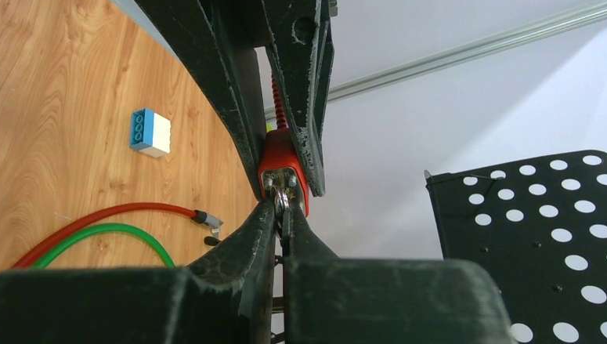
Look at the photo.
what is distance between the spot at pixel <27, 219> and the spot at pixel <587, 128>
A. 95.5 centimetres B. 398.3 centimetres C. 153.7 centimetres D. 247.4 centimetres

A

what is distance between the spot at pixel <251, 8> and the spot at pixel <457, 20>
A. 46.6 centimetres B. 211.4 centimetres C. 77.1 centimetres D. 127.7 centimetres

C

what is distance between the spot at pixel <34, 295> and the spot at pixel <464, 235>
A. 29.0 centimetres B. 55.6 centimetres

B

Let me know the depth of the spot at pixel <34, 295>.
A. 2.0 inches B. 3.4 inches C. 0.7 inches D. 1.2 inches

D

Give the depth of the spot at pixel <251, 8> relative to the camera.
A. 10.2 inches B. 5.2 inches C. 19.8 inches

B

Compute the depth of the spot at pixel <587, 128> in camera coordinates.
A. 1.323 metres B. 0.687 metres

B

